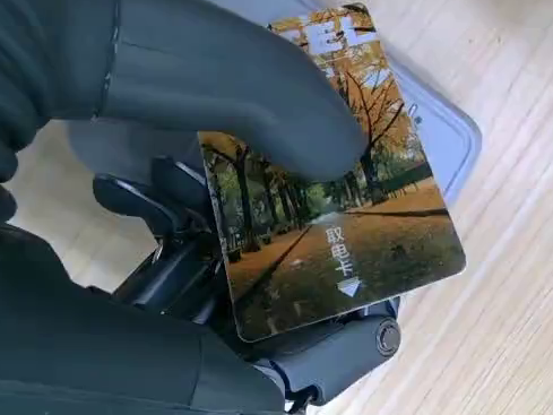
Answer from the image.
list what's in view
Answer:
A dark robotic hand, a card with a printed picture, a grey object with rounded corners, and a light wood-grain surface.
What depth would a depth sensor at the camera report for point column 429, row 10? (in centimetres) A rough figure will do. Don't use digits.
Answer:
Eighteen centimetres.
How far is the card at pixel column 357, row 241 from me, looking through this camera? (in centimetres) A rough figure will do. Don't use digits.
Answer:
Twelve centimetres.
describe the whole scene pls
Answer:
A dark multi-fingered robotic hand is holding a card printed with an autumn park scene and white Chinese characters. Behind the card is a pale grey object with a rounded corner, only partly visible. It all sits above a light wood-grain surface.
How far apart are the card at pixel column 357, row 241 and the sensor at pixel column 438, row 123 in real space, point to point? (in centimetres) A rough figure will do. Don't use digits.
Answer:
Eight centimetres.
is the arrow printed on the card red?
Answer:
No, it's white.
